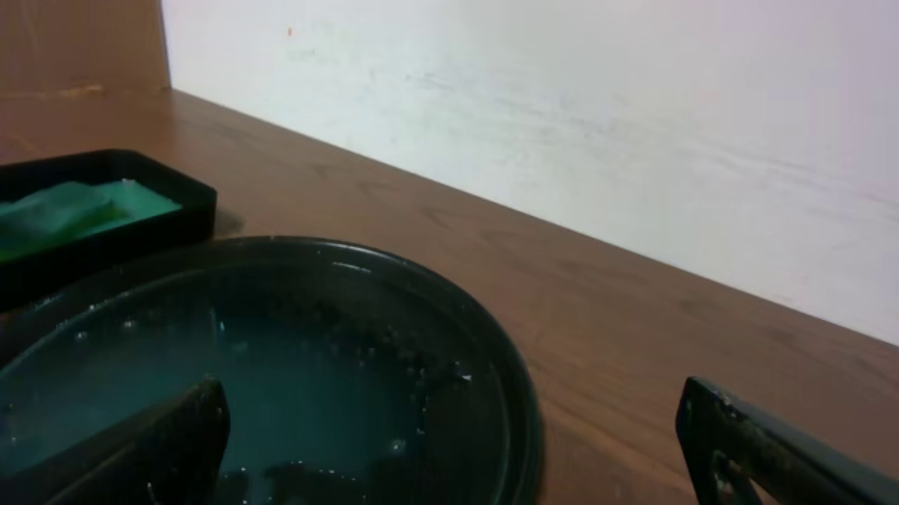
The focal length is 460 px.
**Question:** How far should the end effector advance along its axis to be level with the wet black tray @ [38, 272], in mm?
**Answer:** 227

**Question:** Compared with the jaws, is the wet black tray @ [38, 272] on the left or the right?
**Answer:** left

